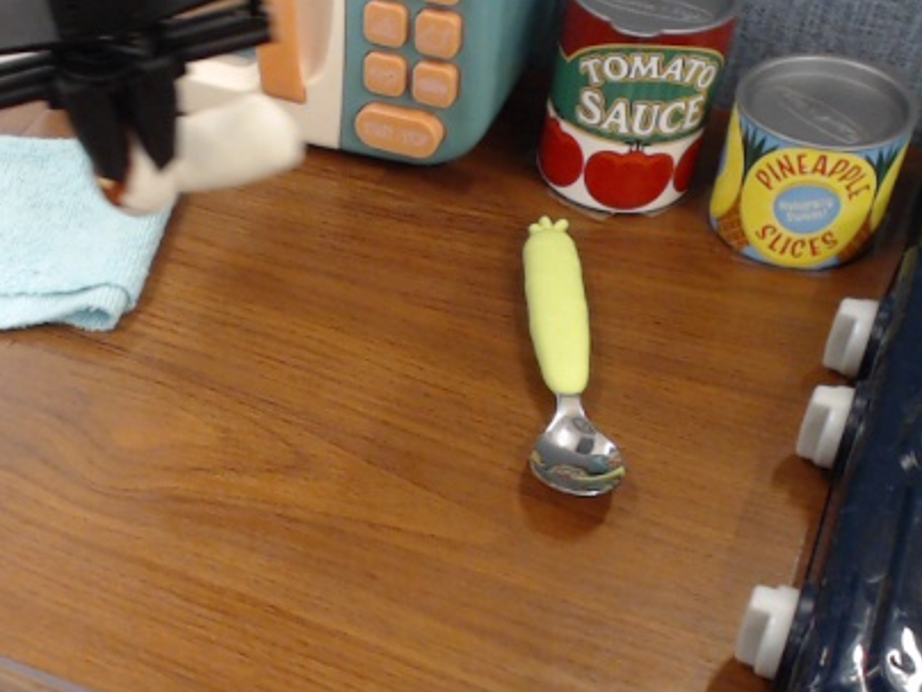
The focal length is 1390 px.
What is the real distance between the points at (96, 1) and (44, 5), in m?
0.025
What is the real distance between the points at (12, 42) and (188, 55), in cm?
5.5
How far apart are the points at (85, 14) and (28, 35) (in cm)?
2.0
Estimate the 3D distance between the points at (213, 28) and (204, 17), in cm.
0.6
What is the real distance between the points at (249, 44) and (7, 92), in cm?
7.6
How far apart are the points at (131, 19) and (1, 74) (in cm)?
4.8
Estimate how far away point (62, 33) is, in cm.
40.2
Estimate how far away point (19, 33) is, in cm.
40.7
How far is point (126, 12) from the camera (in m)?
0.401
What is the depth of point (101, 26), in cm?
40.3
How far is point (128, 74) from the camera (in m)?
0.431
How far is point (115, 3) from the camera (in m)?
0.397
